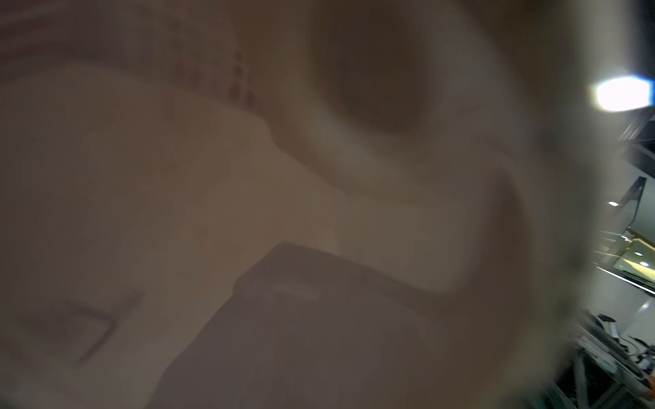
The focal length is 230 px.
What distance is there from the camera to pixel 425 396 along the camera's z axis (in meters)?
0.056

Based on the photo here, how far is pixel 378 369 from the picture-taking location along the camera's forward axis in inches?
2.85

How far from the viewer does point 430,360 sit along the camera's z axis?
3.83 inches

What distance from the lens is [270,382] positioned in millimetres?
70

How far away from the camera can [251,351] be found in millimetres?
75

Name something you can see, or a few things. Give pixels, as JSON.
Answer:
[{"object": "blurred mug", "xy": [177, 194]}]
